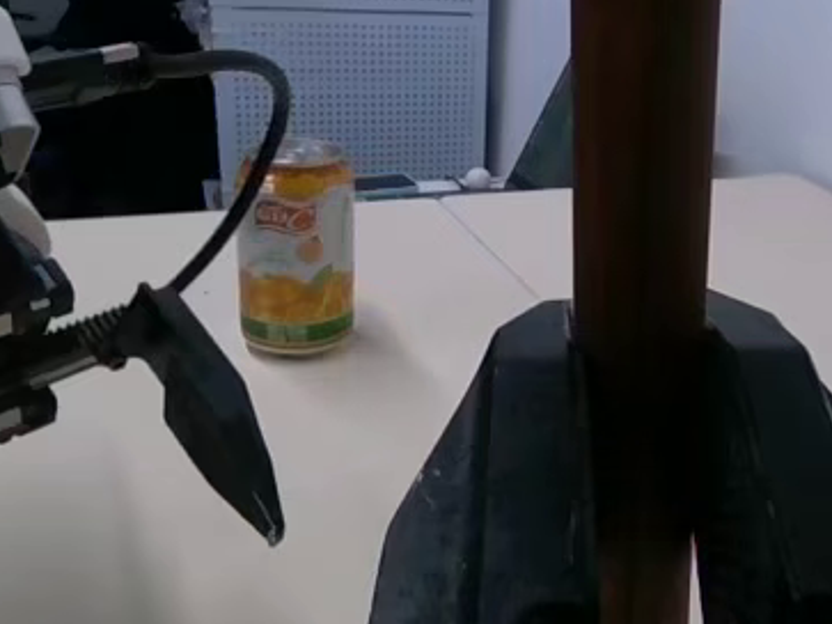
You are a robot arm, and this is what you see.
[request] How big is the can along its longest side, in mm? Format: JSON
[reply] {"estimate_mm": 113}
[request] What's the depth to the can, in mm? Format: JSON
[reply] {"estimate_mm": 468}
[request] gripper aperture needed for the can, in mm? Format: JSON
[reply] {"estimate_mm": 58}
